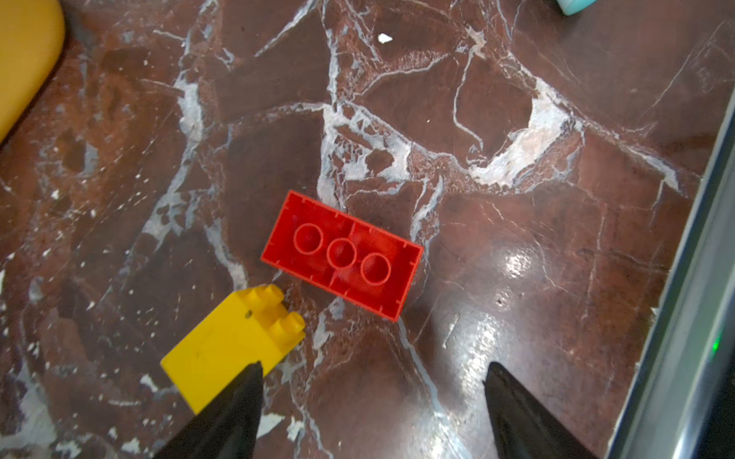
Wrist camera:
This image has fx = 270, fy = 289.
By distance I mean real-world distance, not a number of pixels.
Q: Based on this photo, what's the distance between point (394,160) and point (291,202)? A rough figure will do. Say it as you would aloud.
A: Six centimetres.
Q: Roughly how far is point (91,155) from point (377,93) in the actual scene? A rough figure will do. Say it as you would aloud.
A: Sixteen centimetres.
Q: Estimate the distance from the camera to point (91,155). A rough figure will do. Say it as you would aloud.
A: Fifteen centimetres.
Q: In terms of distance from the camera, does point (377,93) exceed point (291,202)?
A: Yes.
